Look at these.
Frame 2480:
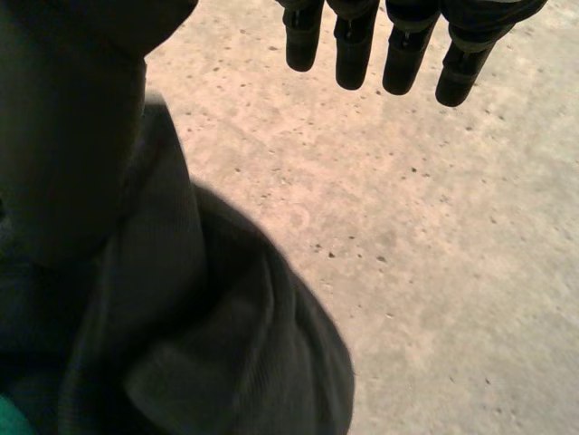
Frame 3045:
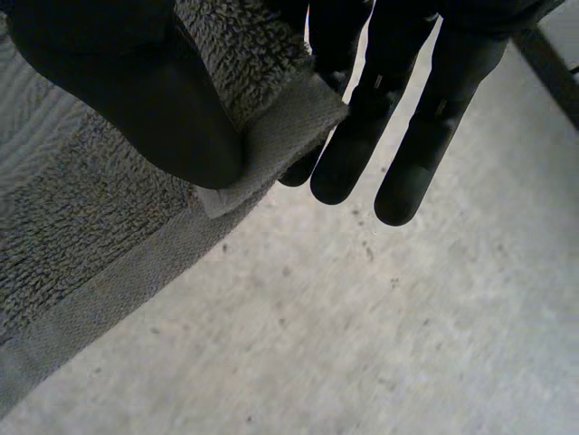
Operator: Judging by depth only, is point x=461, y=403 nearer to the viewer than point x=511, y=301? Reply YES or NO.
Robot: YES
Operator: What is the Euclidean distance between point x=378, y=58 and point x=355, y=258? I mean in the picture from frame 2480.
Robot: My estimate is 12.5 inches.
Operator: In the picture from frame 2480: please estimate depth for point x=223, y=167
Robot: 21.6 inches from the camera.
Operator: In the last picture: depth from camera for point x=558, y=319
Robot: Around 33.5 inches.
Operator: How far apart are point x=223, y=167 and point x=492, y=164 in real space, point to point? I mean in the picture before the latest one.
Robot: It comes to 16.1 inches.
